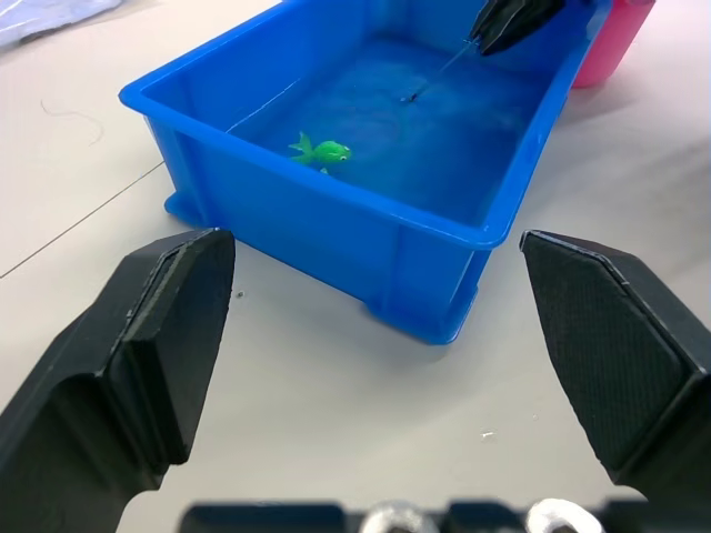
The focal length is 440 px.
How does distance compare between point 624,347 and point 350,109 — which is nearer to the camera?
point 624,347

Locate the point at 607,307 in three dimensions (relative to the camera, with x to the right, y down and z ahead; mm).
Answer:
(41, 7, 69)

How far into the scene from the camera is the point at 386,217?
0.176 meters

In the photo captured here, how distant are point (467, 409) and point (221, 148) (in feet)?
0.541

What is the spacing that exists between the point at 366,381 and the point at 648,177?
0.886 feet

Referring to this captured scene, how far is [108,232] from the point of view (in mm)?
262

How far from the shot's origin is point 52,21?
1.422ft

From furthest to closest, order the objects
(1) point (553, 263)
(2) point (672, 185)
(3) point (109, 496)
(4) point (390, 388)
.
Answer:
(2) point (672, 185)
(4) point (390, 388)
(1) point (553, 263)
(3) point (109, 496)

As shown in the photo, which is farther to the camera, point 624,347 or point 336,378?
point 336,378

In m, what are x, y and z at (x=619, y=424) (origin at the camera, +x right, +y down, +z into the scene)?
(0.041, 0.025, 0.066)

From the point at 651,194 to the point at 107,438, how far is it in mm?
359

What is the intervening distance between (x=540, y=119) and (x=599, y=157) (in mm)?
139

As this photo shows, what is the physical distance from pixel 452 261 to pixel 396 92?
221mm

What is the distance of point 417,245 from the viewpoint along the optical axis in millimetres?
187

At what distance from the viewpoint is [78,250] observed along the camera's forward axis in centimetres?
25.4

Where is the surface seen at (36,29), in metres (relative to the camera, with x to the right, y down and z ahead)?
(-0.314, -0.233, 0.423)

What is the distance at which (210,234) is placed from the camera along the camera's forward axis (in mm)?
83

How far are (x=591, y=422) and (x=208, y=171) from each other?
206 millimetres

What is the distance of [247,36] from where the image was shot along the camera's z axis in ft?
0.892

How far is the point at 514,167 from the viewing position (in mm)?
201

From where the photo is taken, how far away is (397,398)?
0.204 m

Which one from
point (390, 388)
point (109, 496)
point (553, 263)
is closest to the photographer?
point (109, 496)

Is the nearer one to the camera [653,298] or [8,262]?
[653,298]
